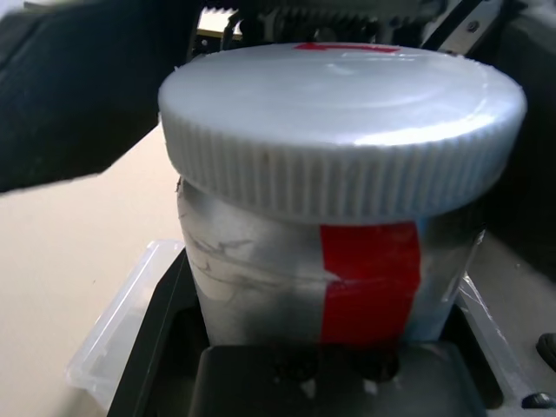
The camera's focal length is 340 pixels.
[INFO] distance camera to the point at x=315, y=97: 56 mm.
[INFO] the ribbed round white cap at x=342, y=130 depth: 48 mm.
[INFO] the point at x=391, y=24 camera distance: 97 mm.
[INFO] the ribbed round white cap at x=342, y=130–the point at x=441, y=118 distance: 15 mm.
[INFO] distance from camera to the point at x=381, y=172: 47 mm.
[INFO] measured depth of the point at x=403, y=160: 47 mm.
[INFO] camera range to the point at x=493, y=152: 50 mm.
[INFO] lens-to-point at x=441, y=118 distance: 50 mm.
